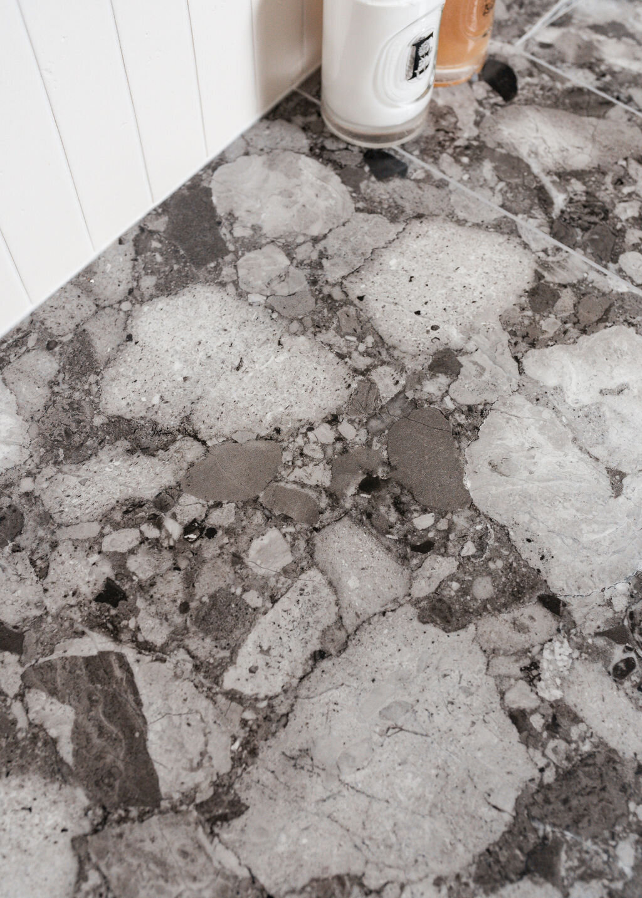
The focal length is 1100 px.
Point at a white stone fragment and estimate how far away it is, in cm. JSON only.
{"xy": [382, 765], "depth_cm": 54.8}
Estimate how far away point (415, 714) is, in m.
0.56
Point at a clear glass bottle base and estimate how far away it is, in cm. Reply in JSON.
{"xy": [373, 133], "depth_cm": 73.4}
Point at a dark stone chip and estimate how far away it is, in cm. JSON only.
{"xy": [195, 225], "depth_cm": 70.6}
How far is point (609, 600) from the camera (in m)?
0.59
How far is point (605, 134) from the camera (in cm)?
75.8
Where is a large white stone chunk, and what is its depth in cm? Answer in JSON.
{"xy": [220, 367], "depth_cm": 65.5}
